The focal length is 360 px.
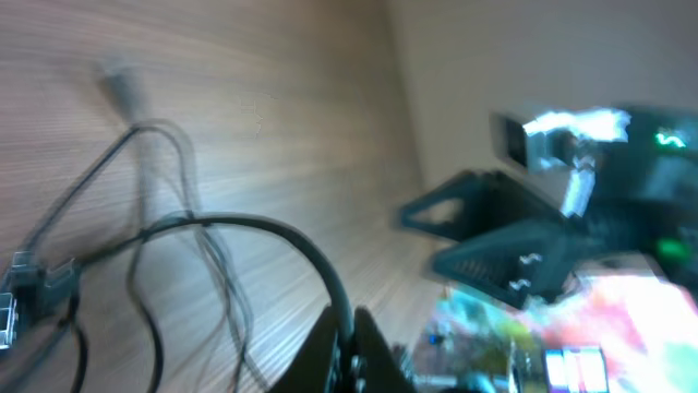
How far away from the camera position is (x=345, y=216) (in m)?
0.532

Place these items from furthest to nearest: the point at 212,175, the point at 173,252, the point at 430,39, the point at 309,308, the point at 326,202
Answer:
the point at 430,39 > the point at 326,202 > the point at 309,308 > the point at 212,175 > the point at 173,252

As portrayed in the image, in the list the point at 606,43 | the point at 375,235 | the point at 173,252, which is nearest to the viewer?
the point at 173,252

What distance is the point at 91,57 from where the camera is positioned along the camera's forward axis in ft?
0.794

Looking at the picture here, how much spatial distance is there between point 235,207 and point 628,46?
811mm

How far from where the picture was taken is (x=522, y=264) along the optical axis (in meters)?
0.225

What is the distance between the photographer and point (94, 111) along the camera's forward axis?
240 millimetres

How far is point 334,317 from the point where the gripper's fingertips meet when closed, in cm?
1.3

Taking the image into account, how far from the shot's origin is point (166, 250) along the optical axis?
0.274 meters

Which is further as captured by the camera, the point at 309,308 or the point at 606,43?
the point at 606,43

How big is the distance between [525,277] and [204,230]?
25.4cm

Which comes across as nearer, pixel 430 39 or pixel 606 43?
pixel 606 43

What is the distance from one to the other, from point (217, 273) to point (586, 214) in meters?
0.291

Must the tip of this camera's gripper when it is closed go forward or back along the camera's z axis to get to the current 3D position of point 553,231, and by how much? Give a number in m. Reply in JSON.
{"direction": "forward", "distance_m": 0.118}

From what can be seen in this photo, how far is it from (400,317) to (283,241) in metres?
0.371

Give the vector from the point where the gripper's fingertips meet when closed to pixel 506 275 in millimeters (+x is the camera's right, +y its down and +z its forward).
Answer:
(104, 17, 136)

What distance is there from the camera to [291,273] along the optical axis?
16.01 inches

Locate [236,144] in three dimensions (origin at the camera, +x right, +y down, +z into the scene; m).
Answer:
(-0.113, -0.053, 0.353)

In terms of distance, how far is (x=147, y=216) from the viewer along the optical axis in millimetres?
265

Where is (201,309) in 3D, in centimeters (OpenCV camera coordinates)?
(-12.4, 9.3, 29.5)

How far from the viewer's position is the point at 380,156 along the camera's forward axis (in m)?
0.679

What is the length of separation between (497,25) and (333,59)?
457 millimetres

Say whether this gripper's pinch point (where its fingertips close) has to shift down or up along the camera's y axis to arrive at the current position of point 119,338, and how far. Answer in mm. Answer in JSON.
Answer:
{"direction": "down", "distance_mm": 61}

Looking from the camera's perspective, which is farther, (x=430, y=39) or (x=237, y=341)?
(x=430, y=39)

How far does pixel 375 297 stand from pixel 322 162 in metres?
0.249

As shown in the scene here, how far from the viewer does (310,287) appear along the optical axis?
433mm

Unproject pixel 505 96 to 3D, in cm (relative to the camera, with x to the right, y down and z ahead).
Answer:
(35.7, -23.1, 80.8)
